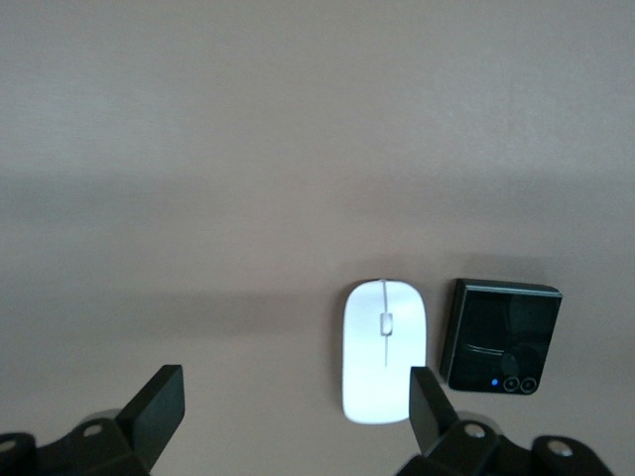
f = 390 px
Looking at the image, how far left or right of the fingertips is the mouse in centimeters? No need to be exact. Return JSON. Count left as positive. Answer: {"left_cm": -5}
Must the jaws be moved left so they line up with the phone? Return JSON. Answer: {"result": false}
Along the gripper's pointing direction, how far is the fingertip plane from the mouse in centimeters? No need to be exact. Return JSON. Answer: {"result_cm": 10}
How much more must the gripper move forward for its fingers to be level with the phone in centimeters? No need to be exact. Return JSON. Answer: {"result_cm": 11}
